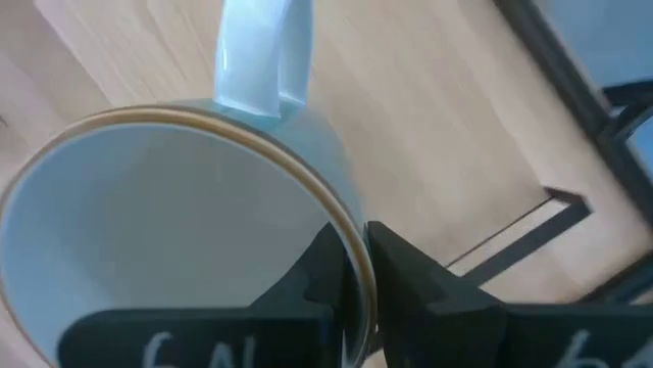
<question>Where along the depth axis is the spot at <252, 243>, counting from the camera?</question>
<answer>around 12 cm</answer>
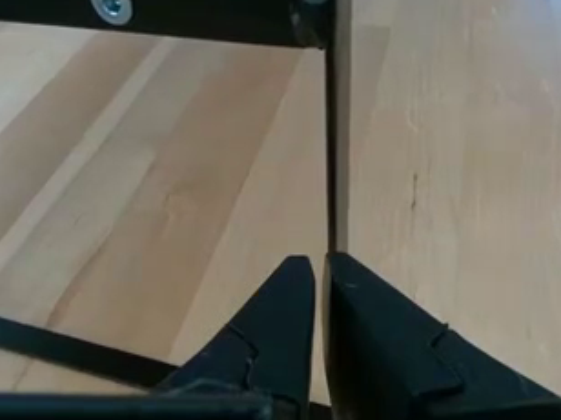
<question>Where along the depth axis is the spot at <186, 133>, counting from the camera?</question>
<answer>around 30 cm</answer>
